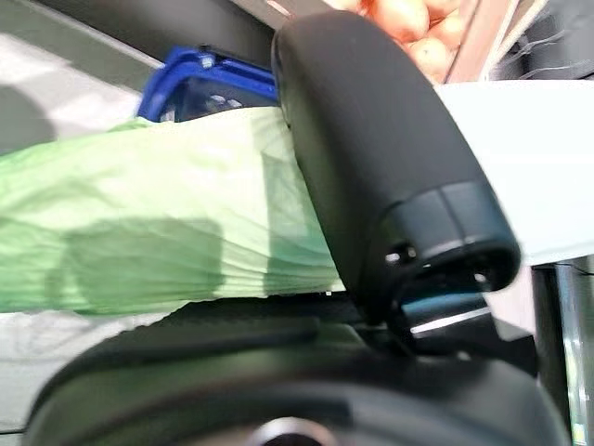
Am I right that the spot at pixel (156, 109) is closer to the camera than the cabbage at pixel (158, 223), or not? nope
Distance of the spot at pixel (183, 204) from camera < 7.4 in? yep
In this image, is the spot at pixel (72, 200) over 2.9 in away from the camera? yep
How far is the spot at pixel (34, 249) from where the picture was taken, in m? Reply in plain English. The estimated depth of the spot at pixel (34, 249) from the camera is 0.097 m.
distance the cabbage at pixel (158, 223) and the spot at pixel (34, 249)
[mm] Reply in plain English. distance from the cabbage at pixel (158, 223) to the spot at pixel (34, 249) is roughly 44 mm
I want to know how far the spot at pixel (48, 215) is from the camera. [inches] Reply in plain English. Looking through the camera, the spot at pixel (48, 215) is about 3.8 in away.
